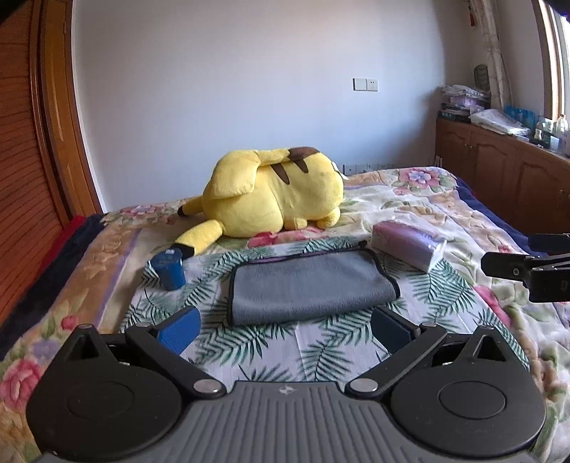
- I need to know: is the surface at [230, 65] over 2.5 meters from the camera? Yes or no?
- No.
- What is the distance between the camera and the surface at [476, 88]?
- 1.20 meters.
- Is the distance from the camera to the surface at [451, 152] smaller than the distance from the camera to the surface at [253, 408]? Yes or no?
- No.
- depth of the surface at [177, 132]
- 1.43 meters.
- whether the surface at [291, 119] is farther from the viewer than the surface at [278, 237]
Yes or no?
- Yes.
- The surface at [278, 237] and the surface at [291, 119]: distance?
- 1.12 meters.
